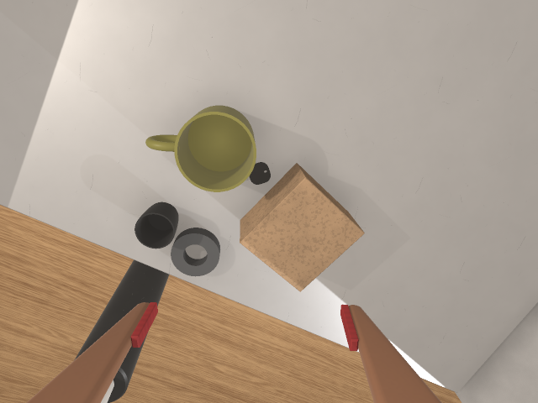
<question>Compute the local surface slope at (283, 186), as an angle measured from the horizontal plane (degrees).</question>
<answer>90 deg.</answer>
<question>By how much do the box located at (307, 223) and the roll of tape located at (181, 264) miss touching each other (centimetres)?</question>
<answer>4.1 centimeters.</answer>
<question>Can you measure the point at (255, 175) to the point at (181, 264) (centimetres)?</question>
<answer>15.5 centimeters.</answer>
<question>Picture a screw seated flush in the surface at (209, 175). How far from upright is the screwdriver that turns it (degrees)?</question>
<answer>90 deg.</answer>
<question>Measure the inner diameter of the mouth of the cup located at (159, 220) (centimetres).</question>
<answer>4.4 centimeters.</answer>
